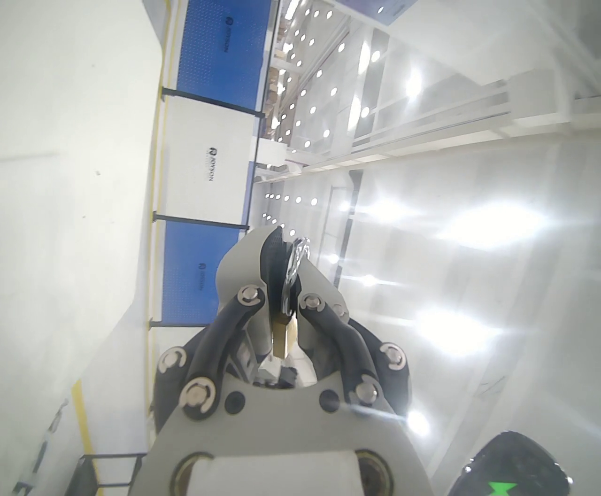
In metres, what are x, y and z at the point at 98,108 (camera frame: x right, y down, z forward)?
(-0.259, -0.186, 0.281)

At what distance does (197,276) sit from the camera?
318.7 cm

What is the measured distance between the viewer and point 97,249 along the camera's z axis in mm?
349

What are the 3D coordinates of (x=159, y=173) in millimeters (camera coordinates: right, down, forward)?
(-1641, -918, 2725)

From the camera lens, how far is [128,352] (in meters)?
2.455

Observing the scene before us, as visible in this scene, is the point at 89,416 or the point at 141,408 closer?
the point at 89,416

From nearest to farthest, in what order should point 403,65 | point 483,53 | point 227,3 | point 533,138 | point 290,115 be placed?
point 227,3
point 483,53
point 533,138
point 403,65
point 290,115

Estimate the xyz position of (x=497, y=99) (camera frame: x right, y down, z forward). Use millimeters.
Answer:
(4015, -2892, 4009)

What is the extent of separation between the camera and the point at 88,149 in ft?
0.910

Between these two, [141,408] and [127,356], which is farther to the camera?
[141,408]

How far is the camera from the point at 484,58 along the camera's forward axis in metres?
3.009

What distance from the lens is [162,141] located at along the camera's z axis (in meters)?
2.633

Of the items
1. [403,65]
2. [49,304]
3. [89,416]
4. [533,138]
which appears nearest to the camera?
[49,304]

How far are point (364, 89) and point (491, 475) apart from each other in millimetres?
8254

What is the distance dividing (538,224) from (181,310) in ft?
19.091

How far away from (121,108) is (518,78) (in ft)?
18.268

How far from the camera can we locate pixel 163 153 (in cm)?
267.4

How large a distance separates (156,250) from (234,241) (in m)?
1.031

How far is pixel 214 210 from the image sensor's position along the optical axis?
9.813 ft

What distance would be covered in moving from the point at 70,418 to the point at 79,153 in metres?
2.063

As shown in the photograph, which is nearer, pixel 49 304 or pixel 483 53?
pixel 49 304

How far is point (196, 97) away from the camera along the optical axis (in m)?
2.570

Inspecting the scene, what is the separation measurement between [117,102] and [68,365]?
0.396 meters
